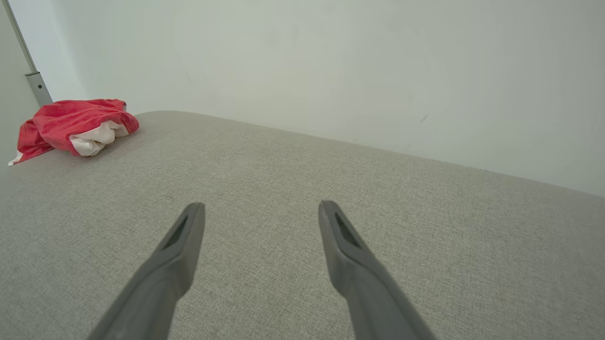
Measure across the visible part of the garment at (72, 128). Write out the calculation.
Actual span ≈ 20.9 cm
Endpoints: (19, 135), (138, 121)
Apparent span = sqrt((138 - 19)^2 + (135 - 121)^2) = 120 px
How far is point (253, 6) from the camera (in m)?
0.593
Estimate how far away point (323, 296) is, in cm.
20.8
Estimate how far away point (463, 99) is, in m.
0.488
